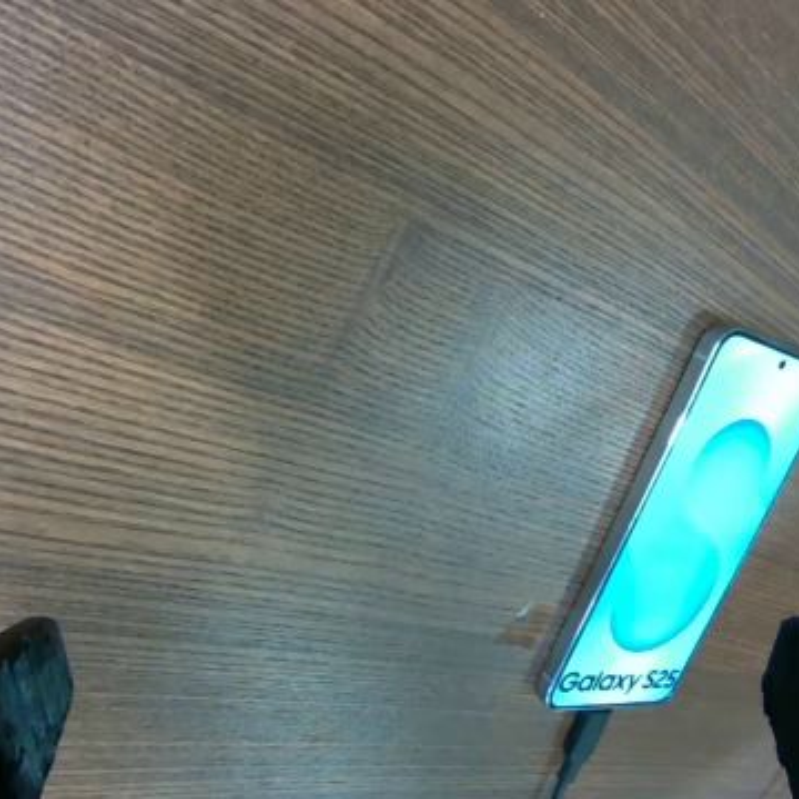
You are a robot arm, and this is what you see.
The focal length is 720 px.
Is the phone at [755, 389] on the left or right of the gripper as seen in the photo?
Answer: From the hand's current position, the phone is to the right.
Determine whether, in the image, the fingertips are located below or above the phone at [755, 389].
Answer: The fingertips appear below the phone at [755, 389] in the image.
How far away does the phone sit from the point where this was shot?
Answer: Measured from the camera, the phone is 23.9 cm away.
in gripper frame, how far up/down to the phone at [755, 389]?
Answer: In the gripper's frame, the vertical correction needed to align with the phone at [755, 389] is 2.9 cm down.
